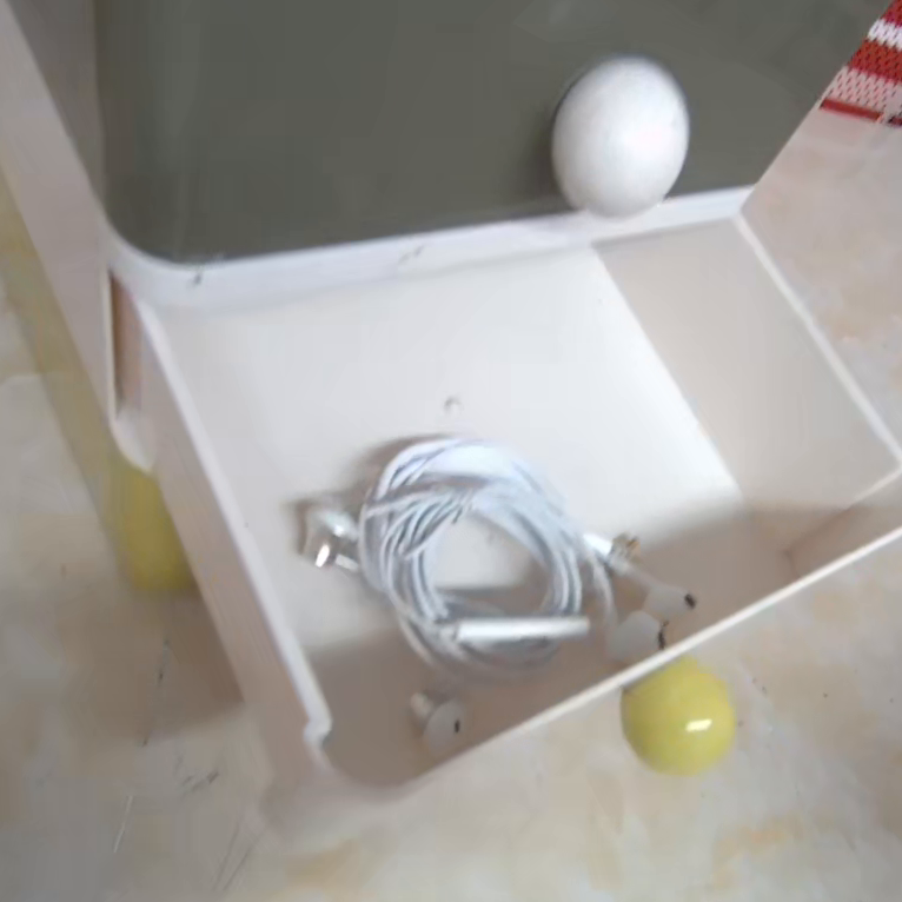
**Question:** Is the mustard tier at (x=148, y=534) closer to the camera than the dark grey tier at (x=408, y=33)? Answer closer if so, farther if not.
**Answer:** farther

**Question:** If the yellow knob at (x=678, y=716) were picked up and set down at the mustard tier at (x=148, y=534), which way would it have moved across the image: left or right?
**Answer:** left

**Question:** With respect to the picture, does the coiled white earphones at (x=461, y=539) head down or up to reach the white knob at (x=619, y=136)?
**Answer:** up

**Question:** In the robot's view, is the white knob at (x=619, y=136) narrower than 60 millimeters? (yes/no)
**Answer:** yes

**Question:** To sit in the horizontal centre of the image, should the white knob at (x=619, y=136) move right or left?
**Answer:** left

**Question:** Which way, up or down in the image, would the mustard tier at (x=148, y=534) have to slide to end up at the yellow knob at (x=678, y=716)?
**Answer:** down

